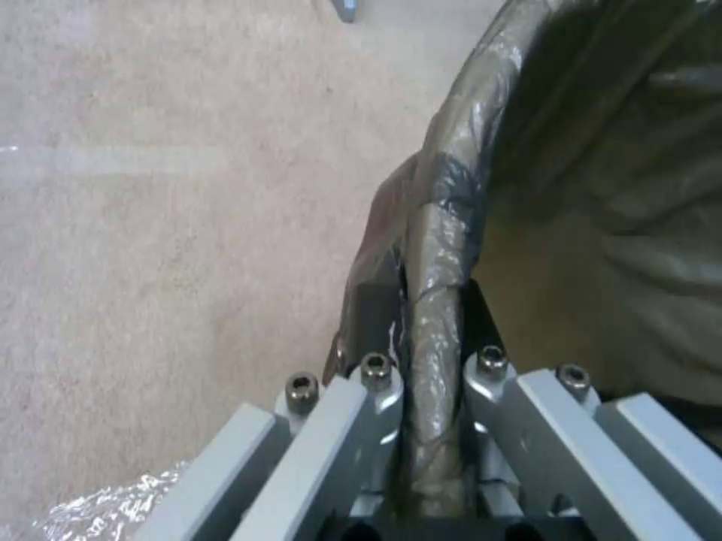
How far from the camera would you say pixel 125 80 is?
0.64m

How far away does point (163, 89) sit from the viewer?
0.66m

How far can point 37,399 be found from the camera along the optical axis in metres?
0.38

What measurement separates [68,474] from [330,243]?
1.262ft

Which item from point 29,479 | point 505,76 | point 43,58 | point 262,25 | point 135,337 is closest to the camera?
point 505,76

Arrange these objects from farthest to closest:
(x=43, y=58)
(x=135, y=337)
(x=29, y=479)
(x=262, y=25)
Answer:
(x=262, y=25) → (x=43, y=58) → (x=135, y=337) → (x=29, y=479)

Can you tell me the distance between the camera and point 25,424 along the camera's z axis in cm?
36.9

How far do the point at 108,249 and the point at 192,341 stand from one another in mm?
155

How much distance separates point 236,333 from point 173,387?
3.42 inches

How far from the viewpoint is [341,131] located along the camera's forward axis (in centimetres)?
74.6

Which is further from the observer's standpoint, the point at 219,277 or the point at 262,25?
the point at 262,25

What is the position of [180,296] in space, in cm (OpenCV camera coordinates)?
(-24.0, 2.3, 48.1)

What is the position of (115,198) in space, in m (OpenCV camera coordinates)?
(-0.357, -0.080, 0.524)

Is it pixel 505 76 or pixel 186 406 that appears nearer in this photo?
pixel 505 76

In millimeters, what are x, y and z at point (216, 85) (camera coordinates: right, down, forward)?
(-285, -272, 705)

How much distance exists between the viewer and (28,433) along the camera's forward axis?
0.37 m

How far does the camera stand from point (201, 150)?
61.5 centimetres

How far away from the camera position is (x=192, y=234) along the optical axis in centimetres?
53.1

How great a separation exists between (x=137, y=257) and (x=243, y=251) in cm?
13.7

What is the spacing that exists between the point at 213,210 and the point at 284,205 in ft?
0.36

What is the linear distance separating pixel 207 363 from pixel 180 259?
0.13 meters

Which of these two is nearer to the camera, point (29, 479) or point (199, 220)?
point (29, 479)

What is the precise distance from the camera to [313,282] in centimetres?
55.2
